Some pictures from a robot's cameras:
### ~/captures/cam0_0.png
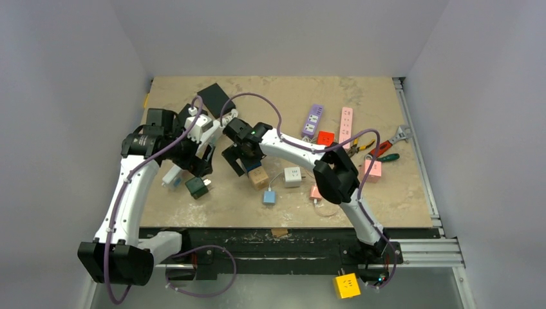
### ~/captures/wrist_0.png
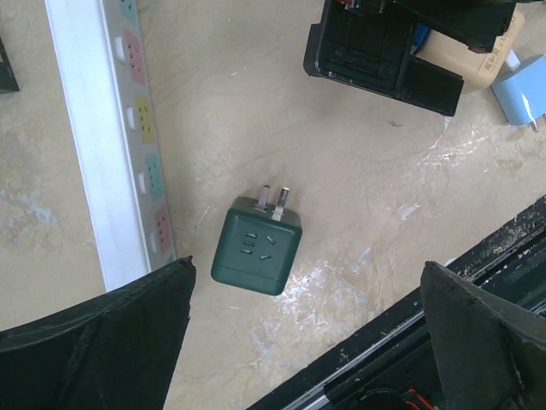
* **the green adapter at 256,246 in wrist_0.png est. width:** 2 inches
